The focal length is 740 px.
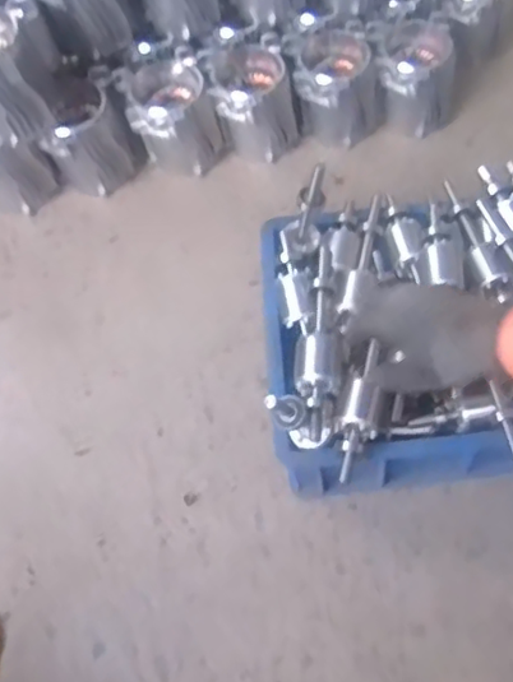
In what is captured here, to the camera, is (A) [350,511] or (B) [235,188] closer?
(A) [350,511]

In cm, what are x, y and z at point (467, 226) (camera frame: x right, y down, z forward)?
(23.8, -13.0, 80.6)

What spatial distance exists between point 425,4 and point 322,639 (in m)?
0.83

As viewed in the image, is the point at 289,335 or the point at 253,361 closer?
the point at 289,335

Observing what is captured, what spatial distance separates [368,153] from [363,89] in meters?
0.10

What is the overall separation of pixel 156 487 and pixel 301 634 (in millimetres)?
231

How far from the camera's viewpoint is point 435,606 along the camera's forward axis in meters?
0.78

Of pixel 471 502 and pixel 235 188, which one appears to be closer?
pixel 471 502

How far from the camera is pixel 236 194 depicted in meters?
1.05

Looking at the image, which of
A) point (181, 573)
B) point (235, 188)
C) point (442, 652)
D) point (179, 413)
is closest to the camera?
point (442, 652)

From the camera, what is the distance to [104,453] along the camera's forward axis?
91.0 centimetres

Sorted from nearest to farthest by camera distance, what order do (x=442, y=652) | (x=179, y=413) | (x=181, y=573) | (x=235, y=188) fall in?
(x=442, y=652) → (x=181, y=573) → (x=179, y=413) → (x=235, y=188)

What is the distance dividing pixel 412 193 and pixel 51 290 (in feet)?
1.68

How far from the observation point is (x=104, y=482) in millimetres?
894

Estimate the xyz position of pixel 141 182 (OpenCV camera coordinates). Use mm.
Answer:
(-165, -232, 1095)

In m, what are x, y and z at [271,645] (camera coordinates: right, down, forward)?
(0.019, 0.311, 0.792)

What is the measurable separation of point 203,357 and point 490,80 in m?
0.62

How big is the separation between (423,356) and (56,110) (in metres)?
0.62

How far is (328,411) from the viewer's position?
0.72 meters

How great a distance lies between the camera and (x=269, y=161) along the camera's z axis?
1.07 m

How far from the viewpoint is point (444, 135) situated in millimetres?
1070

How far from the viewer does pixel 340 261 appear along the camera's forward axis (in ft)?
2.64

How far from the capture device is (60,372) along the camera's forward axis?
38.03 inches
